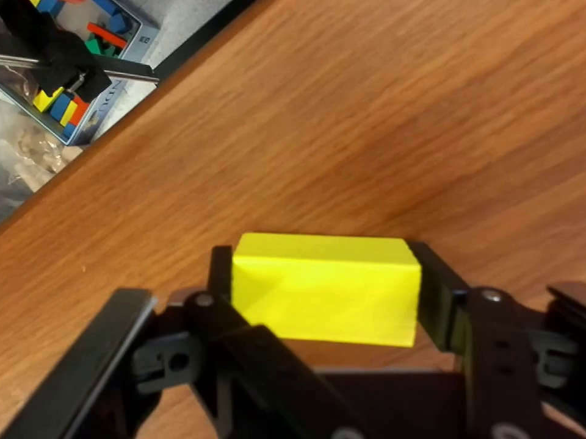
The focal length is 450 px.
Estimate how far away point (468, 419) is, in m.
0.073
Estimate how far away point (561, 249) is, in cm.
16.5
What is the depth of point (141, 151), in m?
0.190
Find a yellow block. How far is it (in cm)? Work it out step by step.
Pixel: (321, 287)
Edge pixels: (322, 340), (329, 236)
Span in pixels = √((329 − 322)² + (340 − 236)²) = 104 px
True span ≈ 3.9 cm
Depth = focal length × true span / span in pixels = 450 × 3.9 / 104 = 16.9 cm
